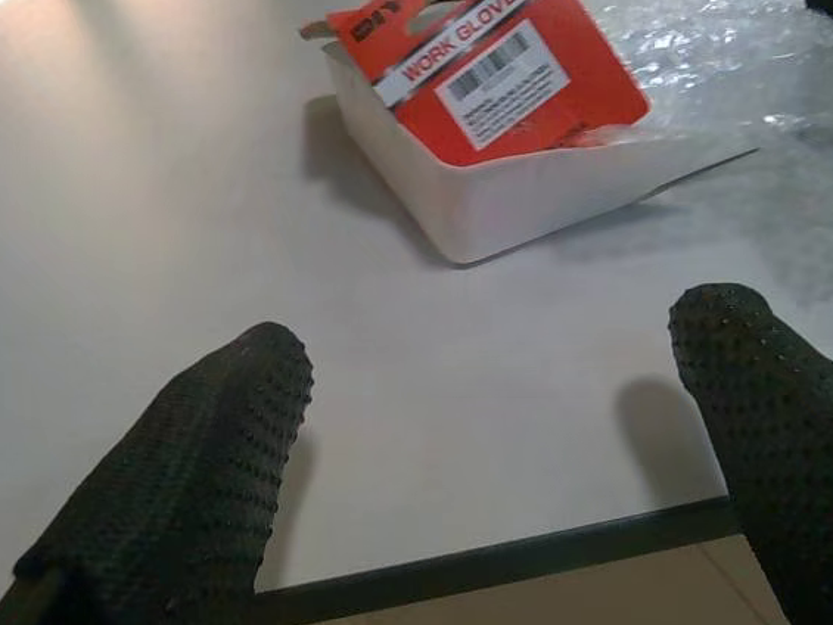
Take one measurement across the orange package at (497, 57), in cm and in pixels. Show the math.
Physical span ~ 5.1 cm
Opposite edges: (401, 123), (578, 3)
Apparent span = sqrt((578 - 401)**2 + (123 - 3)**2) = 214 px
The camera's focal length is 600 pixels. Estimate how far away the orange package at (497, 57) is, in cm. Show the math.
Distance from the camera = focal length * physical span / apparent span = 600 * 5.1 / 214 = 14.3 cm
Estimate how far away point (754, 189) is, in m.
0.151
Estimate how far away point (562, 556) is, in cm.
10.1
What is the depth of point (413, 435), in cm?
11.7
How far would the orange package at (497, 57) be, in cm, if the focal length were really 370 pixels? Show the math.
Distance from the camera = focal length * physical span / apparent span = 370 * 5.1 / 214 = 8.8 cm
